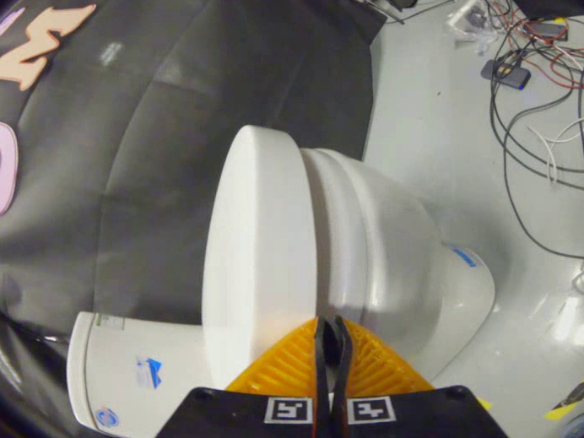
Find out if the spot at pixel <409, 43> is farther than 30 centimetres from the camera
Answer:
Yes
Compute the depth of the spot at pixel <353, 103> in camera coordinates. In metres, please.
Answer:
0.753 metres
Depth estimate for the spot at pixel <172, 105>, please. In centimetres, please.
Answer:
56.4 centimetres
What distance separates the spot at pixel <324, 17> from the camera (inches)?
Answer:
26.1 inches
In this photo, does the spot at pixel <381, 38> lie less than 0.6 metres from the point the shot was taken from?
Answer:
No
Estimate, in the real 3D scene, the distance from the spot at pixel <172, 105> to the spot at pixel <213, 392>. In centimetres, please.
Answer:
67.0 centimetres
